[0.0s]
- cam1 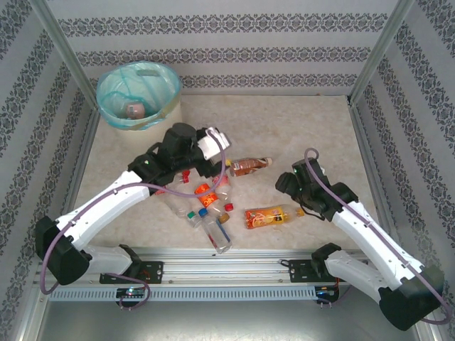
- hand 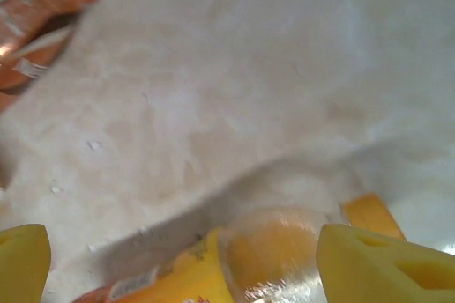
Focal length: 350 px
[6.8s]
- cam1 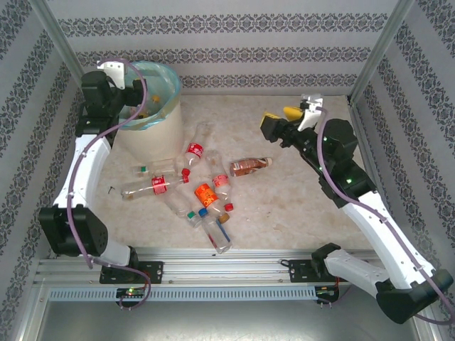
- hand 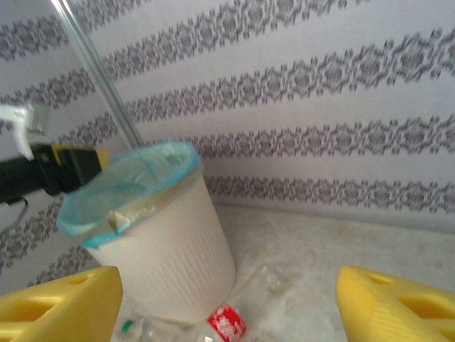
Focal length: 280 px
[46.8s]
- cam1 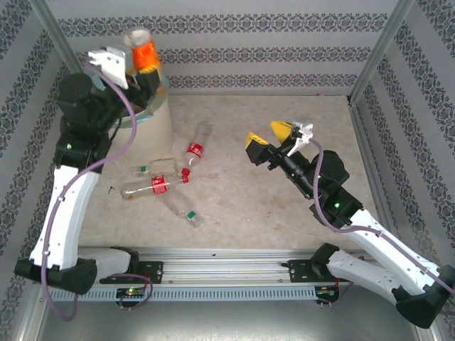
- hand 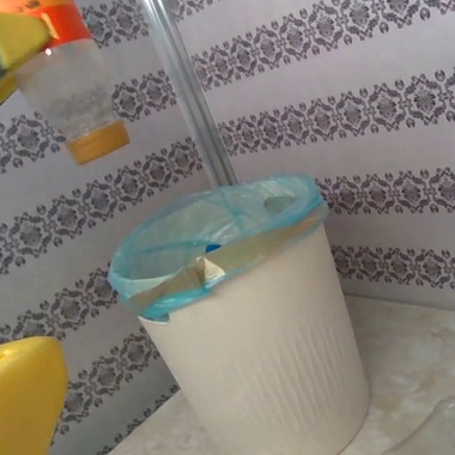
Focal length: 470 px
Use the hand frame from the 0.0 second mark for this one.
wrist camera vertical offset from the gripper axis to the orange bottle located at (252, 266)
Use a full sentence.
In the gripper's frame, the orange bottle located at (252, 266) sits relative to its pointing line, up or down, at 7.4 centimetres down.
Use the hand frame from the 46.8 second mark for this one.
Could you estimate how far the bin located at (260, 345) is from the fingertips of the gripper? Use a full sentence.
The gap from the gripper tips to the bin located at (260, 345) is around 41.5 centimetres.
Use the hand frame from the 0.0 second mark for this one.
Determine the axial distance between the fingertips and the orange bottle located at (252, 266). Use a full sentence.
The gripper's remaining advance to be level with the orange bottle located at (252, 266) is 5.4 centimetres.
